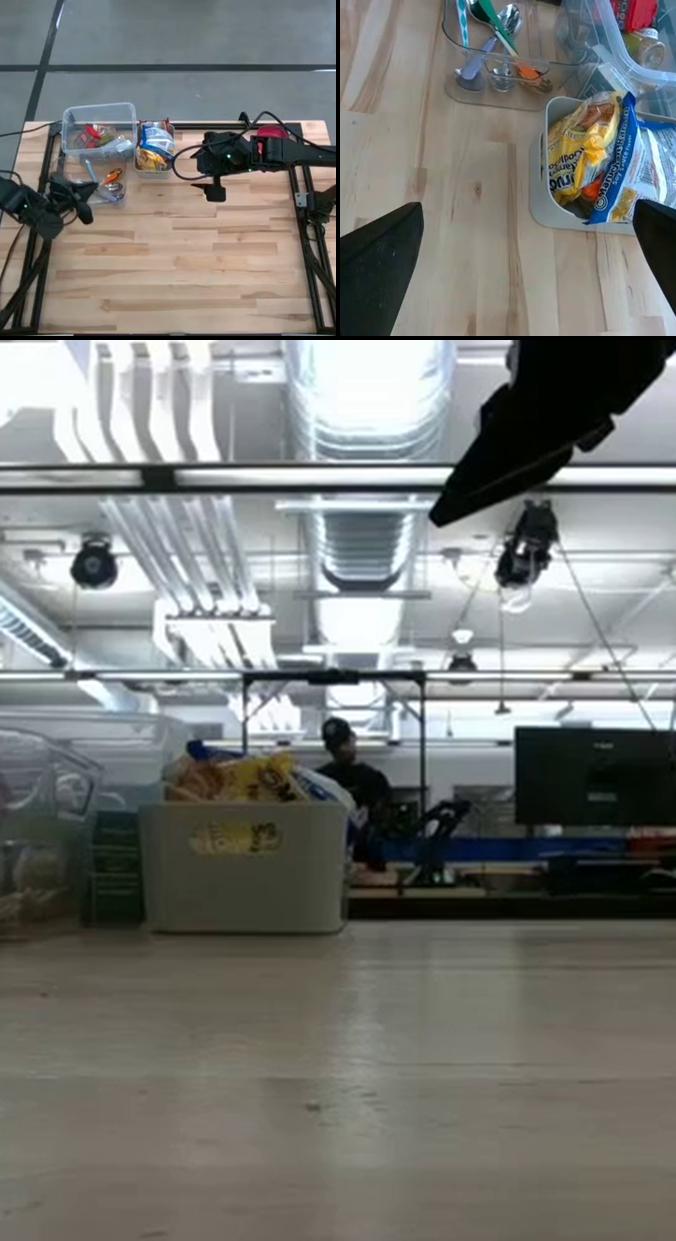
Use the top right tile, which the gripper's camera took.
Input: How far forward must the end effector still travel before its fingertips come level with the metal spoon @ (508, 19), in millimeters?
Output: 429 millimeters
